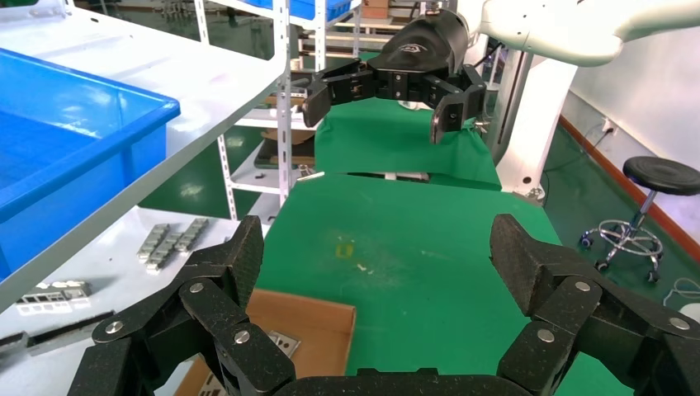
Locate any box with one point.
(305, 322)
